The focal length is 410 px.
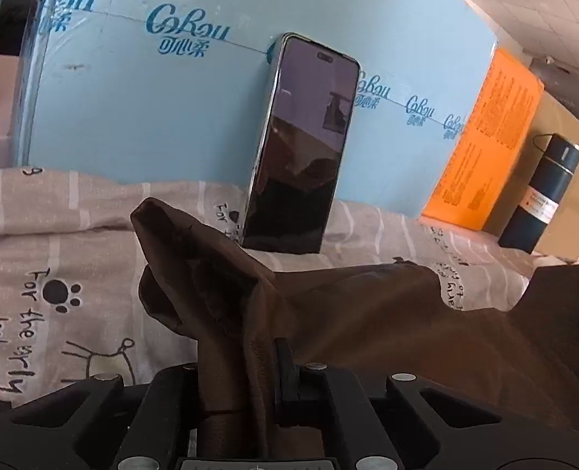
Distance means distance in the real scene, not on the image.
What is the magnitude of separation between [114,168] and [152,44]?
0.263ft

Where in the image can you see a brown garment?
(364,327)

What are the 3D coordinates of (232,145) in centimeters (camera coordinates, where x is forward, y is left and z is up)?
(27.8, 3.9, 6.3)

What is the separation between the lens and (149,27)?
0.651 feet

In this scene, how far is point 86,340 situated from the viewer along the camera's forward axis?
156mm

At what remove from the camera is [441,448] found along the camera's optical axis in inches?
2.46

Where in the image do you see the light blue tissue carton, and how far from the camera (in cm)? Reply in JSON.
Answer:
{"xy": [169, 102], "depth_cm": 23.3}

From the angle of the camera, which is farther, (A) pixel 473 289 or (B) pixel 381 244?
(B) pixel 381 244

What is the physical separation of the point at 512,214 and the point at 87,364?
677 millimetres

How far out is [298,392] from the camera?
3.85 inches

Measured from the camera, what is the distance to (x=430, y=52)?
1.153 ft

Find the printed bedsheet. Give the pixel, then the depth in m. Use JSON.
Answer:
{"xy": [1, 289], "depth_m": 0.151}

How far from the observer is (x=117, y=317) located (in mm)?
177

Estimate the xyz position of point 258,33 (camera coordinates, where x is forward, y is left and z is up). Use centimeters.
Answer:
(24.1, 1.8, 13.2)

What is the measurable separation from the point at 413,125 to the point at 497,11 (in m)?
5.43

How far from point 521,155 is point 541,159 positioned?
0.04m

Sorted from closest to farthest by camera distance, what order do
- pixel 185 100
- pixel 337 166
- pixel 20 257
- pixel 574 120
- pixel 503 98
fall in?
pixel 20 257
pixel 185 100
pixel 337 166
pixel 503 98
pixel 574 120

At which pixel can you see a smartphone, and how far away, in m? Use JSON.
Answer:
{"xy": [300, 146], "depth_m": 0.279}

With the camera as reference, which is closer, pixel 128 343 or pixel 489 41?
pixel 128 343

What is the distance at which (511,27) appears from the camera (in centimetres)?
451.2

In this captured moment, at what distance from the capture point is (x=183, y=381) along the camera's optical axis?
91mm
